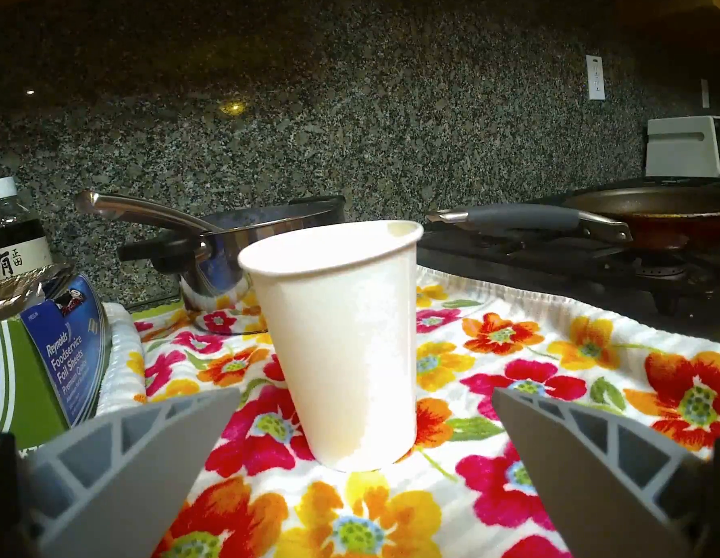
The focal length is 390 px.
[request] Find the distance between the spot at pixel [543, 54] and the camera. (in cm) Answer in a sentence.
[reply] From where the picture was taken, the spot at pixel [543, 54] is about 82.8 centimetres away.
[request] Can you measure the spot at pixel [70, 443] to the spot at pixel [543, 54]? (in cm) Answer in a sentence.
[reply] Between the spot at pixel [70, 443] and the spot at pixel [543, 54], the distance is 104.7 centimetres.
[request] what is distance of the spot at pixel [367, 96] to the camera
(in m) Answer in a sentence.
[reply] The spot at pixel [367, 96] sits 0.662 metres from the camera.
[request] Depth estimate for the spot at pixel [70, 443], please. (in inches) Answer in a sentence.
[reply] The distance between the lens and the spot at pixel [70, 443] is 2.7 inches.
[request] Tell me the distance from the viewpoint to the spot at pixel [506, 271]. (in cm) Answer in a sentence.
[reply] The spot at pixel [506, 271] sits 41.3 centimetres from the camera.
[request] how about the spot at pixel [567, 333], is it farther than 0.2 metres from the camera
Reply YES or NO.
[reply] YES.
